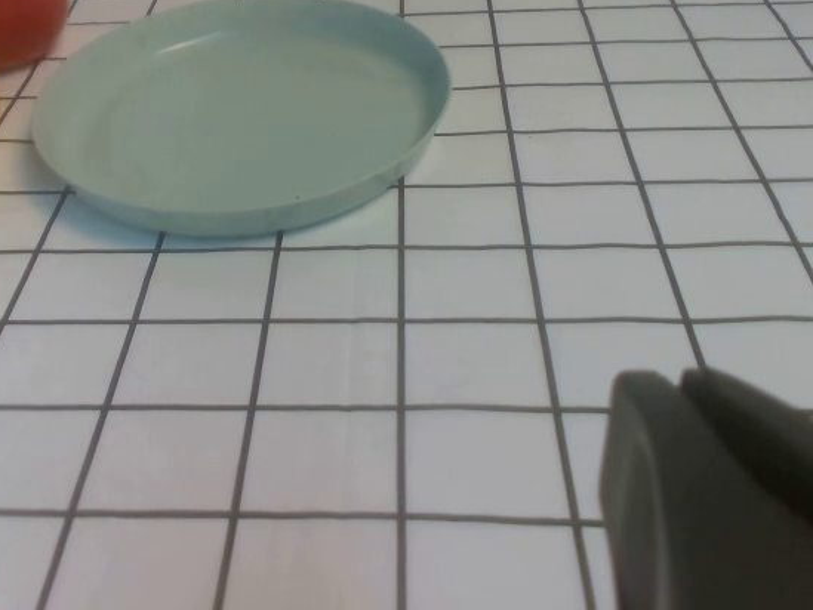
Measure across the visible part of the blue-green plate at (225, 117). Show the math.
Real span ≈ 18.1 cm
Edge pixels: (33, 131), (446, 101)
Span in the image = sqrt((446 - 33)^2 + (131 - 101)^2) = 414 px
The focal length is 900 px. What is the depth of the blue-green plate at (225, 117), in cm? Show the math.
Depth = focal length * real span / span in the image = 900 * 18.1 / 414 = 39.3 cm
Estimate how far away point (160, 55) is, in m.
0.459
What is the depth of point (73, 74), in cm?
42.8
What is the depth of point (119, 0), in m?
0.525
